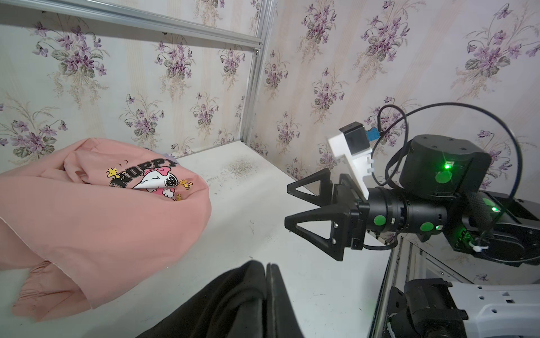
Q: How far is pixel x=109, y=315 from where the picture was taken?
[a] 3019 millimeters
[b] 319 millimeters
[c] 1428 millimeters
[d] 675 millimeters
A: [b] 319 millimeters
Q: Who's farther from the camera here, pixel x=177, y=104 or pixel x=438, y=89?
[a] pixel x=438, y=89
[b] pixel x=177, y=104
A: [b] pixel x=177, y=104
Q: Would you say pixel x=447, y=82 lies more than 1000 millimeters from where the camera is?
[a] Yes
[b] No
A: [b] No
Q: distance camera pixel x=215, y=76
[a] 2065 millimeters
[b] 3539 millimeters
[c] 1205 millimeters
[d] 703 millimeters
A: [d] 703 millimeters
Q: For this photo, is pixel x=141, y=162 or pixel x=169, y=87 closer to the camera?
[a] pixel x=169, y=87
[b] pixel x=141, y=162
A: [b] pixel x=141, y=162
